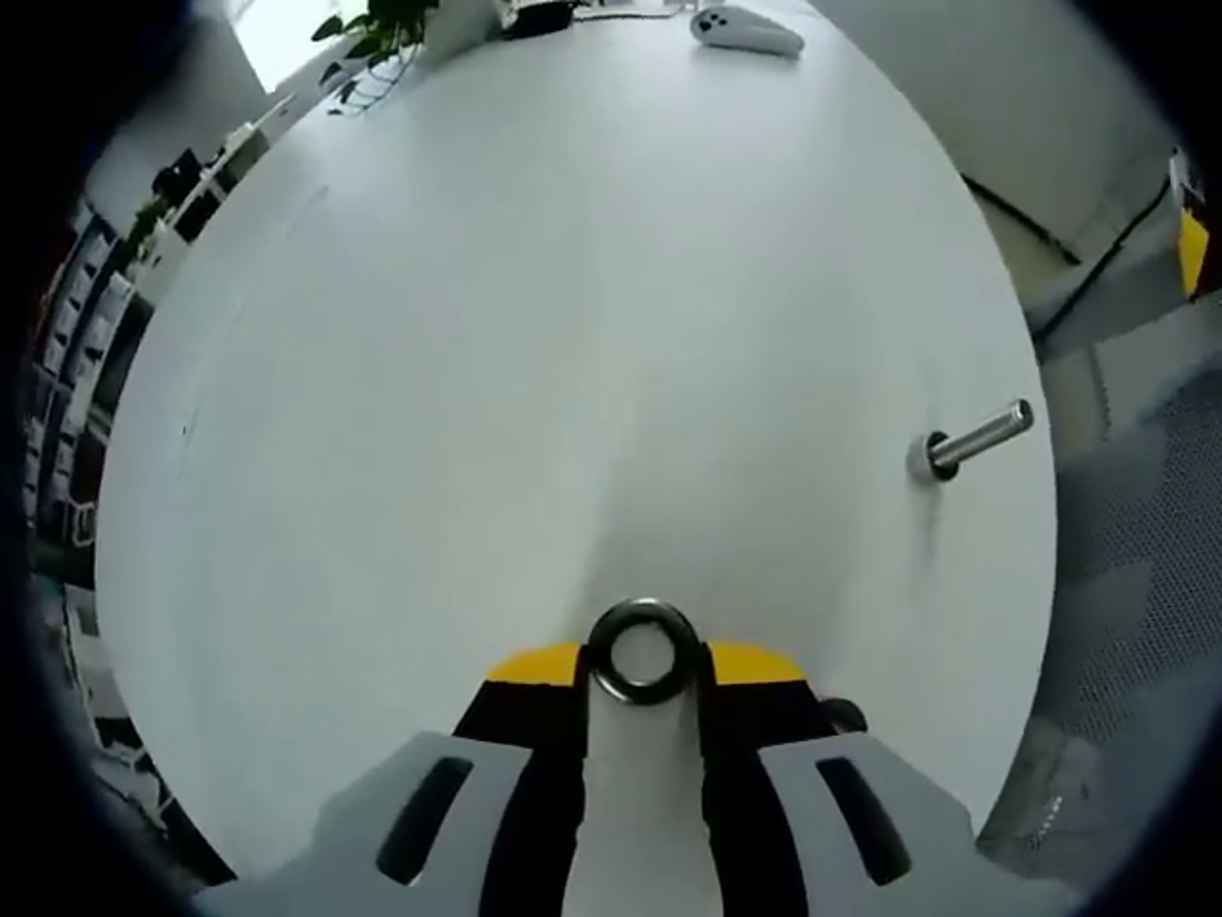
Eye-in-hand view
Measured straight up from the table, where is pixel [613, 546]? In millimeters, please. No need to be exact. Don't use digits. Zero millimetres.
